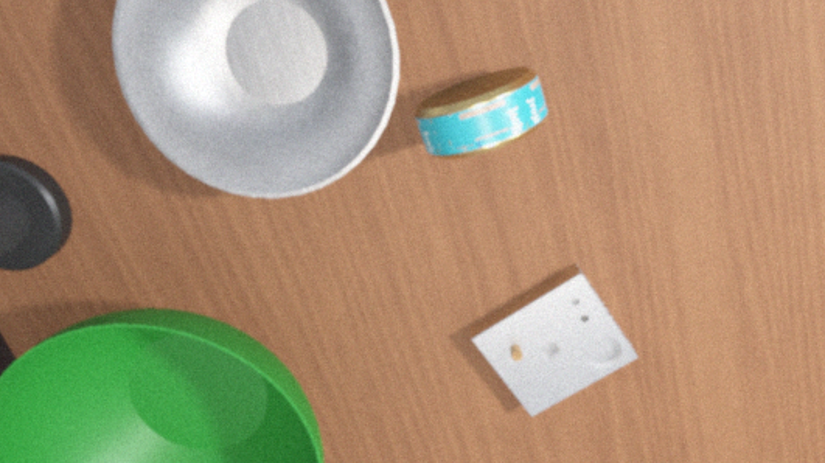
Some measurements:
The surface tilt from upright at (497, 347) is 90 degrees.
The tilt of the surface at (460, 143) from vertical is 65 degrees.
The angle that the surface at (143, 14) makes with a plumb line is 25 degrees.
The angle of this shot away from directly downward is 21 degrees.
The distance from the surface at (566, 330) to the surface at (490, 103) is 22 cm.
